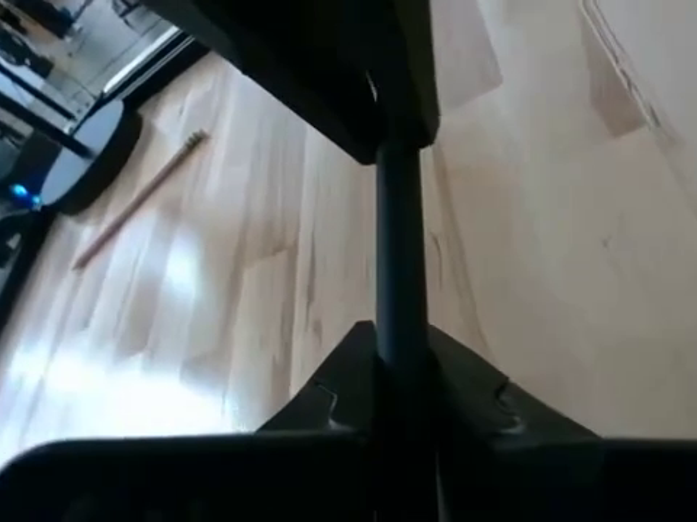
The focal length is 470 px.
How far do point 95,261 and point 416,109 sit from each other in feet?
1.44

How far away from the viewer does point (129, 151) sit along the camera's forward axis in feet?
1.78

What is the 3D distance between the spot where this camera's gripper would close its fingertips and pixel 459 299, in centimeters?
9.1

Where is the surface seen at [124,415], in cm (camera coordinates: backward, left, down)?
(-29.7, 14.1, 9.7)

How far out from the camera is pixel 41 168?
11.000 ft

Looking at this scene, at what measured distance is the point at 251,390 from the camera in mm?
240

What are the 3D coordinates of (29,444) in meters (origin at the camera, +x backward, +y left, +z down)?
(-0.351, 0.236, 0.136)

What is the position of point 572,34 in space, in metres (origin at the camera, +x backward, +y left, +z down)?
(-0.228, -0.111, -0.112)

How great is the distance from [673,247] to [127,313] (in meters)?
0.35

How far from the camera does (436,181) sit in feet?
0.77

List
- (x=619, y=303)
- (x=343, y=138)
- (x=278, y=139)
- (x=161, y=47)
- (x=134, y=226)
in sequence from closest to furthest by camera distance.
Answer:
1. (x=343, y=138)
2. (x=619, y=303)
3. (x=278, y=139)
4. (x=134, y=226)
5. (x=161, y=47)

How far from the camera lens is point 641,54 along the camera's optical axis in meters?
0.20

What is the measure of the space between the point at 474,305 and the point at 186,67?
52.7cm

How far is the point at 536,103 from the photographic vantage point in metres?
0.22

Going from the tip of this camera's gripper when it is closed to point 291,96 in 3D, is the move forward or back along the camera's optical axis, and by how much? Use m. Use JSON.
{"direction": "back", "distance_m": 0.018}

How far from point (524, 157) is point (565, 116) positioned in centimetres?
2.5

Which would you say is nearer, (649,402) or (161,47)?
(649,402)

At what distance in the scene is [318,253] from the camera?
26.2 centimetres

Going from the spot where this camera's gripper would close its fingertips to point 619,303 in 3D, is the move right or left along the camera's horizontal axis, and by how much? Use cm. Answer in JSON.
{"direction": "right", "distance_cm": 7.8}

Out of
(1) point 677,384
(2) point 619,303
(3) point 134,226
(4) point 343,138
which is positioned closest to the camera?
(4) point 343,138

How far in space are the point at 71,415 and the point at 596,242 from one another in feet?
1.15

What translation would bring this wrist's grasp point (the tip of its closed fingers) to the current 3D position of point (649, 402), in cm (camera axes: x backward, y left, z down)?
(-2.8, -7.7, 2.3)

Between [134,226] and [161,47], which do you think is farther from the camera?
[161,47]

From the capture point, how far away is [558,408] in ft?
0.50

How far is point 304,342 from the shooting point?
9.21 inches

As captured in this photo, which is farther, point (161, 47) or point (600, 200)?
point (161, 47)

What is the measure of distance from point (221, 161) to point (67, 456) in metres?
0.38
